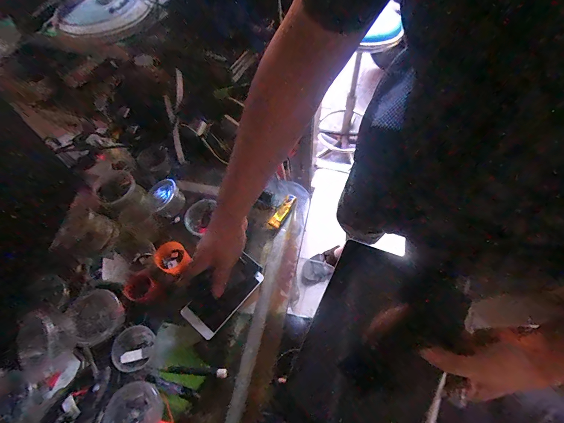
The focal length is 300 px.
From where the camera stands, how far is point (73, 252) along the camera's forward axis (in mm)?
513

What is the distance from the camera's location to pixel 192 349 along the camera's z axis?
51.5cm

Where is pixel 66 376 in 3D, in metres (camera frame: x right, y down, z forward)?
(-0.307, 0.235, 0.428)

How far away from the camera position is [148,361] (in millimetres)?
482

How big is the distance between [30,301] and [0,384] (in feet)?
0.354

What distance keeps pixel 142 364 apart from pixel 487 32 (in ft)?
2.373

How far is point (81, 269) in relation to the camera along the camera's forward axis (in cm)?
51.2

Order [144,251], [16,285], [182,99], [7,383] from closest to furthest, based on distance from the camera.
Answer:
[7,383] → [16,285] → [144,251] → [182,99]

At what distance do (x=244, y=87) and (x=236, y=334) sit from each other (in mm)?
605

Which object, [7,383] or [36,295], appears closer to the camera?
[7,383]

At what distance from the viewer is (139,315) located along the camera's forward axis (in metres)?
0.502

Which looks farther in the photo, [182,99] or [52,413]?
[182,99]

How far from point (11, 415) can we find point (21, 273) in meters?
0.189

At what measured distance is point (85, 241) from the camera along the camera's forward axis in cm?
52.8

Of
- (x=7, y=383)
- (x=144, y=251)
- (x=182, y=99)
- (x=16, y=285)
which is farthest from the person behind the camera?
(x=182, y=99)

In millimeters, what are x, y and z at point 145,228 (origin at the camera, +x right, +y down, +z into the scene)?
(-271, 33, 596)

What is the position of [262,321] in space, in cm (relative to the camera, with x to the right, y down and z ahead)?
(-3.5, 19.5, 53.6)

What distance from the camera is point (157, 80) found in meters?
0.777

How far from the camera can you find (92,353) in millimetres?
449

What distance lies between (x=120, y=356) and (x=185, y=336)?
3.94 inches

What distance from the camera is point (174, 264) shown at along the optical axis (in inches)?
21.41

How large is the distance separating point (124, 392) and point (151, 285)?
6.47 inches

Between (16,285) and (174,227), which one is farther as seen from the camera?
(174,227)
